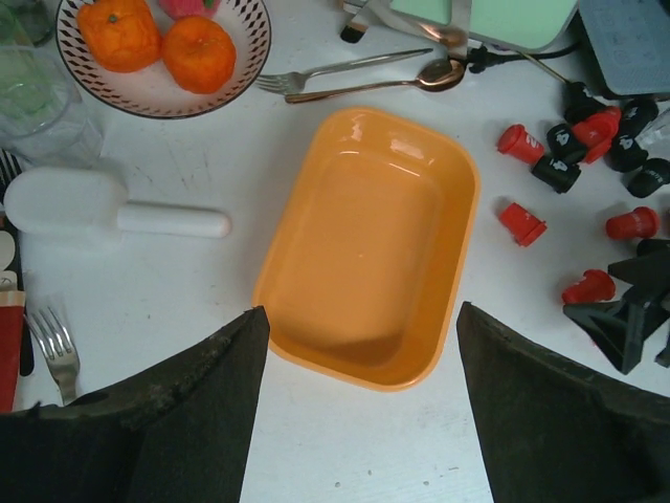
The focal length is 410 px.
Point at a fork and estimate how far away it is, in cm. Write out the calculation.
Pixel: (49, 332)
Endpoints: (39, 309), (76, 390)
Size in pixels = √((76 - 39)² + (390 - 309)²) = 89 px
Actual size ≈ 7.8 cm
Distance = focal length × actual size / size in pixels = 410 × 7.8 / 89 = 35.9 cm
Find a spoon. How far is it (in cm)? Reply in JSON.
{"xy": [443, 73], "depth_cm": 47.4}
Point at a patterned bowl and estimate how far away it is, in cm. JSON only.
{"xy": [144, 93], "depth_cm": 41.6}
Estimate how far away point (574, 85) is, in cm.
49.1
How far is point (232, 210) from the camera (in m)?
0.411
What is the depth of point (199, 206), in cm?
40.7
